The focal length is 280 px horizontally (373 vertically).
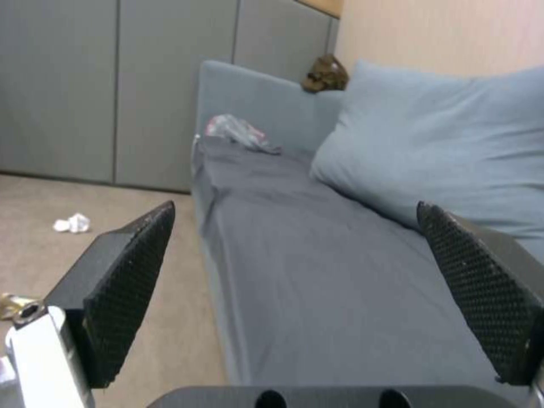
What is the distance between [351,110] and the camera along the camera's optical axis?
97.3 centimetres

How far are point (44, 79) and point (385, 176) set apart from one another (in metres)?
1.499

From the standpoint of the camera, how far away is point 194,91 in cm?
147.5

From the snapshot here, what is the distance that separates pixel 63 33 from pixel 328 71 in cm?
127.2

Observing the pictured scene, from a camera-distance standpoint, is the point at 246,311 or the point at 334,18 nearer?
the point at 246,311

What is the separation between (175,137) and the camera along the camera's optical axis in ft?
4.938

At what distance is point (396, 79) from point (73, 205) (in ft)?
4.303

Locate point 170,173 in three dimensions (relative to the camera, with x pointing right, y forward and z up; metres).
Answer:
(-0.578, 1.543, 0.124)

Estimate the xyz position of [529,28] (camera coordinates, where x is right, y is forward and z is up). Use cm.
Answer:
(72.1, 78.1, 37.0)

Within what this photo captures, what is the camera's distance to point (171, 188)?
5.132ft

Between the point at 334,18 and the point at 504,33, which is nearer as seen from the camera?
the point at 504,33

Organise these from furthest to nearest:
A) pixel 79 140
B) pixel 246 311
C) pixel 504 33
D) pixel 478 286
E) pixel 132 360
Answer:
pixel 79 140, pixel 504 33, pixel 132 360, pixel 246 311, pixel 478 286

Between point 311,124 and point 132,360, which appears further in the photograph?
point 311,124

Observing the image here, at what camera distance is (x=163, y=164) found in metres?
1.521

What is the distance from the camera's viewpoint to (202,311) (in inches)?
30.80

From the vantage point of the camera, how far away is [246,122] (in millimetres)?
1411

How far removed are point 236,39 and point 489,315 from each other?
1569 millimetres

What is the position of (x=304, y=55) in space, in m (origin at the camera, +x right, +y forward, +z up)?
(0.175, 1.607, 0.645)

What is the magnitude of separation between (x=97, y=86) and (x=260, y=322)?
142.1 cm

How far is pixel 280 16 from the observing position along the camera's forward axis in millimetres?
1516

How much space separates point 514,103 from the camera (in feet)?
2.257

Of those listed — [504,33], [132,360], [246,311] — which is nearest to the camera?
[246,311]

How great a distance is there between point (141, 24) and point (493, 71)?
4.732 ft
